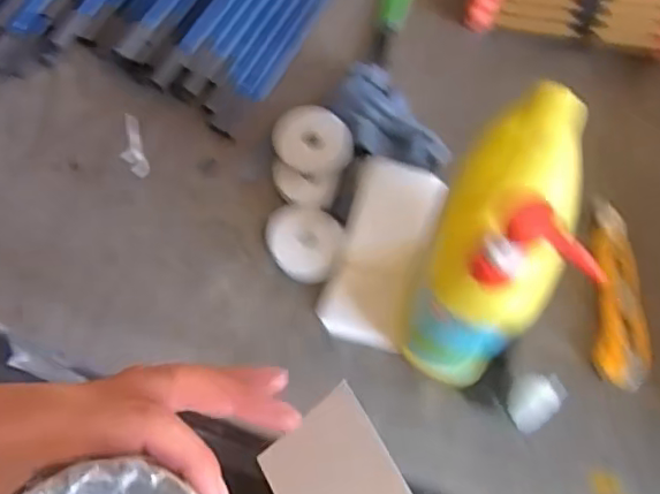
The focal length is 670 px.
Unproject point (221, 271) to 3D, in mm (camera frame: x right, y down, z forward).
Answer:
(-95, 21, 580)

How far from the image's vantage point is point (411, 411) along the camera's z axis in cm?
54.2

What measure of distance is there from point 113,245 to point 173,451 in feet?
1.222

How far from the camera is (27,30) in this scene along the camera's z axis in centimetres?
67.6

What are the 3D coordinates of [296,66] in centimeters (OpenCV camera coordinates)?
(-3.5, -18.8, 69.3)

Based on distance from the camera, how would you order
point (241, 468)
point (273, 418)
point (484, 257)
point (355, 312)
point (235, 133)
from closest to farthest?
point (273, 418), point (484, 257), point (355, 312), point (235, 133), point (241, 468)

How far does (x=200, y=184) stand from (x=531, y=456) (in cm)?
36.7

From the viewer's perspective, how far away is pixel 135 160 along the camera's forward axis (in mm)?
623

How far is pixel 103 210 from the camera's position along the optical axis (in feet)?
1.960

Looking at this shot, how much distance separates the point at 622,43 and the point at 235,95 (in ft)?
1.277

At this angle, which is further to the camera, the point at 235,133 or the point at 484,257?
the point at 235,133

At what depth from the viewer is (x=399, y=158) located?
0.639 metres

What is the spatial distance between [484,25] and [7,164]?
1.608ft

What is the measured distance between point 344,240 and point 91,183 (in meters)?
0.241

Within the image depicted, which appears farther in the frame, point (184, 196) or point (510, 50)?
point (510, 50)

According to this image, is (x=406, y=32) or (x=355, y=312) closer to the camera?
(x=355, y=312)

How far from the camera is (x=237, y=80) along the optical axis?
2.234 ft

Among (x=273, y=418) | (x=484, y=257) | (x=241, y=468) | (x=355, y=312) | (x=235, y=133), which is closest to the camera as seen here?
(x=273, y=418)

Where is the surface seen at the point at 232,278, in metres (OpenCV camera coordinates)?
(-0.085, 0.027, 0.579)

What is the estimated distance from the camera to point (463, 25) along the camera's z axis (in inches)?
27.83

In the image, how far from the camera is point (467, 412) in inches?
21.29

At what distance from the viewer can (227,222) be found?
0.601m

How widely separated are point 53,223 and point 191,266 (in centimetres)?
13.3
